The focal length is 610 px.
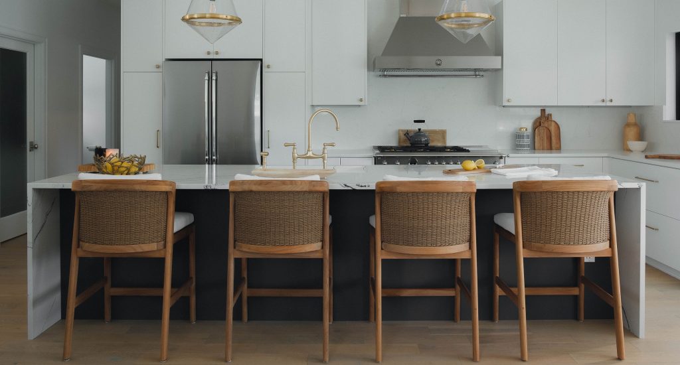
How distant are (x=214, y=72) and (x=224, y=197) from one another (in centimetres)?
217

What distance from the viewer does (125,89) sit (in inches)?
210

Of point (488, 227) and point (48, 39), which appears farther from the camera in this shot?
point (48, 39)

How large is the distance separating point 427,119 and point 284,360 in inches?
142

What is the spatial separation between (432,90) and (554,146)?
1306 mm

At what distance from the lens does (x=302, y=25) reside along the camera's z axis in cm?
536

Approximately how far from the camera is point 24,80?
5.85m

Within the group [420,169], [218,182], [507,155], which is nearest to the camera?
[218,182]

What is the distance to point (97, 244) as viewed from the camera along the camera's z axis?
2.82 metres

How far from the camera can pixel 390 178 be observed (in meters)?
2.89

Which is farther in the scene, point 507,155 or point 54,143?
point 54,143

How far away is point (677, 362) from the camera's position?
284 centimetres

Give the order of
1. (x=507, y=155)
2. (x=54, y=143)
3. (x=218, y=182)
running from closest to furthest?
(x=218, y=182) < (x=507, y=155) < (x=54, y=143)

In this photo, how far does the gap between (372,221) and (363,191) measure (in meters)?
0.30

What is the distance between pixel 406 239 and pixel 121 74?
3.58 meters

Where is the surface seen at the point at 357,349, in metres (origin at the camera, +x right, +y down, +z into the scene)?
(0.09, 0.82, 3.00)

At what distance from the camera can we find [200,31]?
10.7 feet

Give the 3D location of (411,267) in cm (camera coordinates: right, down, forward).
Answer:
(40, 47, 338)

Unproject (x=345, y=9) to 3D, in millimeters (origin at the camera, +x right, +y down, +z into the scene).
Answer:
(50, -1535, 5402)

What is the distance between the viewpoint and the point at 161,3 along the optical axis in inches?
209

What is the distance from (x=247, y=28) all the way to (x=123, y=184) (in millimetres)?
2922

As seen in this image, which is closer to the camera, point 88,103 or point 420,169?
point 420,169

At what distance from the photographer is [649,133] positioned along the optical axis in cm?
571
